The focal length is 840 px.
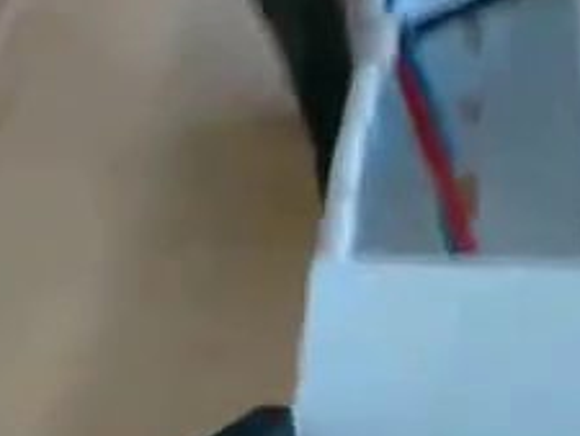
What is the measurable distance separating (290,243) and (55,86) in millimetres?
77

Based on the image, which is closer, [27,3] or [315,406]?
[315,406]

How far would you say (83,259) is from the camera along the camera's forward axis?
19.3 centimetres

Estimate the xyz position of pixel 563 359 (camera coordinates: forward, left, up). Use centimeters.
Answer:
(11.2, -3.8, -2.0)

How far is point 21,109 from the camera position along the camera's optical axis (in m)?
0.222

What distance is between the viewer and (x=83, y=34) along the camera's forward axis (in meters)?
0.234

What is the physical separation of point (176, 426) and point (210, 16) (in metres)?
0.112

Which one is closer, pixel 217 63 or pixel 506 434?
pixel 506 434

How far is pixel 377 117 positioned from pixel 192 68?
0.082 metres

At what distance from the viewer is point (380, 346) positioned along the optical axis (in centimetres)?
11.7

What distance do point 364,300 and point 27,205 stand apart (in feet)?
0.356

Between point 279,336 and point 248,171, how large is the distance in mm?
44

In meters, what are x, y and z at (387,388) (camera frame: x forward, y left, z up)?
(0.113, -0.013, -0.023)

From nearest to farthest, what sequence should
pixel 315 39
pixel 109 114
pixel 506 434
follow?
pixel 506 434
pixel 315 39
pixel 109 114

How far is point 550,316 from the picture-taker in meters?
0.116

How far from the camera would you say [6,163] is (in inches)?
8.38

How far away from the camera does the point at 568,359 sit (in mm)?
112

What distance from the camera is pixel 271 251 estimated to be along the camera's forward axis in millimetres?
187

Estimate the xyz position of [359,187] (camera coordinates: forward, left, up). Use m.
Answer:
(0.140, -0.012, 0.005)

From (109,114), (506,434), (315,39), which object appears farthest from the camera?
(109,114)

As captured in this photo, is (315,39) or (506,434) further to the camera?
(315,39)

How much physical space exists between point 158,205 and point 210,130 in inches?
0.91

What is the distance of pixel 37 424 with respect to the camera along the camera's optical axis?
0.560 feet
